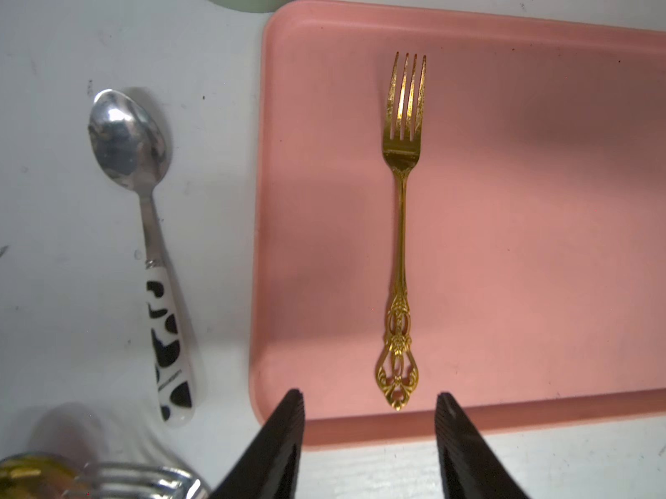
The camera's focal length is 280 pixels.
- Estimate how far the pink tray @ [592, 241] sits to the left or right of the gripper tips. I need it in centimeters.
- 15.9 centimeters to the right.
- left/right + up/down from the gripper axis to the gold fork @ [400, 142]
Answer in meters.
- 0.019 meters to the right / 0.059 meters up.
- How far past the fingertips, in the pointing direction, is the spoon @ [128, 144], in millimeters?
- Around 113 millimeters.
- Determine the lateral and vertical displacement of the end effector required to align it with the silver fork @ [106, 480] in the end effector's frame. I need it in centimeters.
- 14.0 centimeters to the left / 8.2 centimeters down.
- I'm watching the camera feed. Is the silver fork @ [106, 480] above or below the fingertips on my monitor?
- Below.
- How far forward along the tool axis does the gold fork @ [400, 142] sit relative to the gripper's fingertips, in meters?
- Around 0.139 meters.
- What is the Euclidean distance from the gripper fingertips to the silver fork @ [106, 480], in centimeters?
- Around 16.3 centimeters.
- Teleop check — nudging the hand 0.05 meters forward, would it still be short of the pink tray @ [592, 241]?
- Yes.
